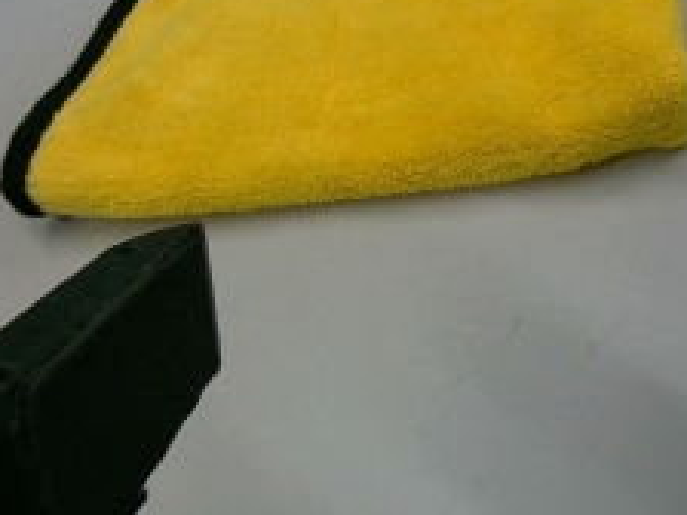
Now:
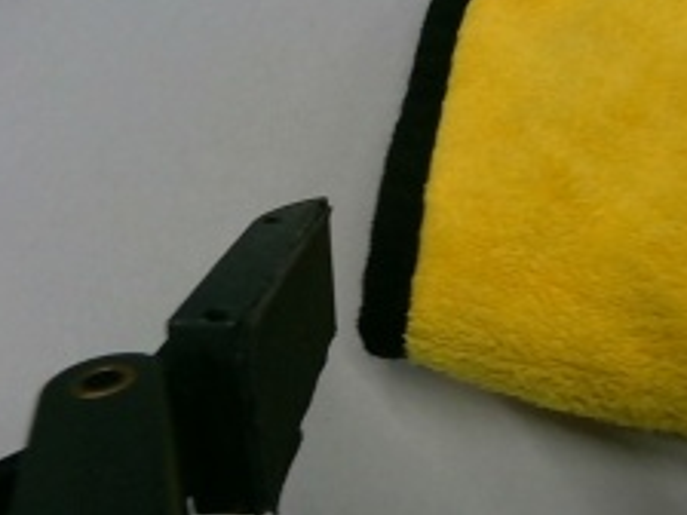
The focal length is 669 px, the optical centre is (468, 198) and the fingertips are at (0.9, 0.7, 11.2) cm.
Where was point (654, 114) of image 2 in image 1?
[208, 49]
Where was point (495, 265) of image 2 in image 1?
[84, 141]
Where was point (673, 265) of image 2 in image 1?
[189, 121]
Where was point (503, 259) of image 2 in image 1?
[90, 138]
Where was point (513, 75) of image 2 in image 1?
[135, 48]
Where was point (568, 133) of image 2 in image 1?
[151, 68]
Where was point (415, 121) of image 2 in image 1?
[64, 84]
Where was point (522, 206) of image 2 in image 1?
[110, 110]
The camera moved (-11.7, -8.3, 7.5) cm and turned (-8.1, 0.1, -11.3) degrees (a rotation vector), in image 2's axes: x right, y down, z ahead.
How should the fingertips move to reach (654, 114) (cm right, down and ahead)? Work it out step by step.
In image 1: (208, 49)
Lens distortion: small
With the camera's turn undone = (208, 49) rotated by (8.1, -0.1, 11.3) degrees = (240, -105)
Disparity in x = 240 − 654 = -414 px
Pixels from centre = 240 − 468 = -228 px
Depth = (focal length × move right − pixels from centre × move ahead) ÷ disparity = (669 × (-11.7) − (-228) × 7.5) ÷ (-414) = (-7827.3 − (-1710)) ÷ (-414) = -6117.3 ÷ (-414) = 14.8 cm
Right of the camera = (x − centre x) × depth ÷ focal length = (654 − 468) × 14.8 ÷ 669 = 4.1 cm
Down from the camera = (y − centre y) × depth ÷ focal length = (114 − 198) × 14.8 ÷ 669 = -1.9 cm
Offset = (right, down, depth) − fingertips = (4.1, -1.9, 14.8) − (0.9, 0.7, 11.2) = (3.2, -2.6, 3.6) cm
Is that point where the fingertips would close? no
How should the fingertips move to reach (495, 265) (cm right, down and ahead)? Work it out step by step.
In image 1: (84, 141)
Lens distortion: small
With the camera's turn undone = (84, 141) rotated by (8.1, -0.1, 11.3) degrees = (99, -33)
Disparity in x = 99 − 495 = -396 px
Pixels from centre = 99 − 468 = -369 px
Depth = (focal length × move right − pixels from centre × move ahead) ÷ disparity = (669 × (-11.7) − (-369) × 7.5) ÷ (-396) = (-7827.3 − (-2767.5)) ÷ (-396) = -5059.8 ÷ (-396) = 12.8 cm
Right of the camera = (x − centre x) × depth ÷ focal length = (495 − 468) × 12.8 ÷ 669 = 0.5 cm
Down from the camera = (y − centre y) × depth ÷ focal length = (265 − 198) × 12.8 ÷ 669 = 1.3 cm
Offset = (right, down, depth) − fingertips = (0.5, 1.3, 12.8) − (0.9, 0.7, 11.2) = (-0.4, 0.6, 1.6) cm
Is that point where the fingertips would close? maybe
